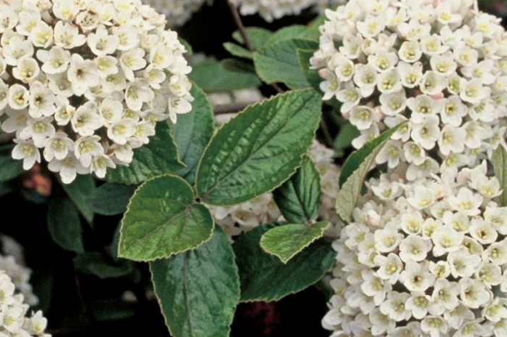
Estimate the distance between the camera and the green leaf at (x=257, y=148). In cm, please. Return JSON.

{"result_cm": 43.6}

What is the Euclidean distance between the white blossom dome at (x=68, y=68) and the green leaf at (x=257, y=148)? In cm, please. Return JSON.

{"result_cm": 7.5}

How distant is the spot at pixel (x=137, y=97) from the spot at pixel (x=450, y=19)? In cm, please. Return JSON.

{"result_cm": 12.7}

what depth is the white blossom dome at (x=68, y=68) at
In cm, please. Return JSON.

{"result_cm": 40.6}

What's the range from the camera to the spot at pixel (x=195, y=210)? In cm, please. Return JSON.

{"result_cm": 42.8}

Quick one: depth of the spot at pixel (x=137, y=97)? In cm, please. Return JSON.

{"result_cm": 41.5}

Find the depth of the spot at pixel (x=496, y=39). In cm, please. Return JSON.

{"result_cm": 46.8}

